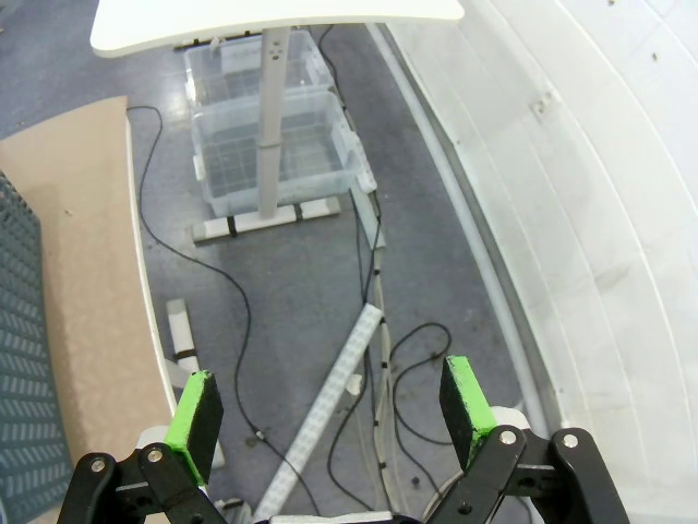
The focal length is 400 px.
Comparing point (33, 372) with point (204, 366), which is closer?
point (33, 372)

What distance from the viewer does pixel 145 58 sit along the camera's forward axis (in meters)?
1.456

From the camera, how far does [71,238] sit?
0.316 metres

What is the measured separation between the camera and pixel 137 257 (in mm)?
327

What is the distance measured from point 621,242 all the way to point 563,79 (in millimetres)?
464

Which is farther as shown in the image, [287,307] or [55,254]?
[287,307]

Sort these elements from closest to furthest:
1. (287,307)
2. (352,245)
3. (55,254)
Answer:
(55,254) → (287,307) → (352,245)

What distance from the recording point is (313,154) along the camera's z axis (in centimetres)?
142.3

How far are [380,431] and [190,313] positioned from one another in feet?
2.273

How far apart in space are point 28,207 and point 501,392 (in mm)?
1379

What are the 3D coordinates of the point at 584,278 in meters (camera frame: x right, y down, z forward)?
(0.684, 0.013, 1.018)

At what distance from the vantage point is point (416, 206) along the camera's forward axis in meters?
1.437

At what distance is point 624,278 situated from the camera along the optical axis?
0.869 meters

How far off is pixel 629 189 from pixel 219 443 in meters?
1.313

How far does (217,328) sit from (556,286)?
106.6cm

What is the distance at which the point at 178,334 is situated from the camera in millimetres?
1125

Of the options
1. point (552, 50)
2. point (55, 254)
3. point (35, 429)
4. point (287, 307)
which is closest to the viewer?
point (35, 429)

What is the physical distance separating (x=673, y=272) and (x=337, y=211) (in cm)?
105.1

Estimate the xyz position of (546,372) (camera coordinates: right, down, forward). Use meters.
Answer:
(0.694, 0.344, 1.245)

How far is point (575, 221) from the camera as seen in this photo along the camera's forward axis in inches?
39.42

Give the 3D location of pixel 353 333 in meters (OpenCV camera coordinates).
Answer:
(0.016, 0.183, 1.223)

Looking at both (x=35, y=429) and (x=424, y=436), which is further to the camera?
(x=424, y=436)

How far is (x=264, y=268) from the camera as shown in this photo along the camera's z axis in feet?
4.140
